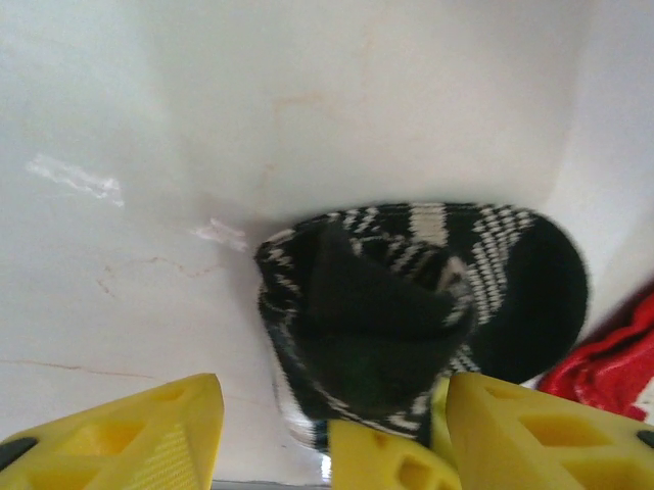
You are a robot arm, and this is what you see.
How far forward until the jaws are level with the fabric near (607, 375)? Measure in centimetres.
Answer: 9.1
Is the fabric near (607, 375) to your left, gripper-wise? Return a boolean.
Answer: false
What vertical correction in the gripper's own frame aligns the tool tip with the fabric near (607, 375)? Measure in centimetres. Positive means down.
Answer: 8.1
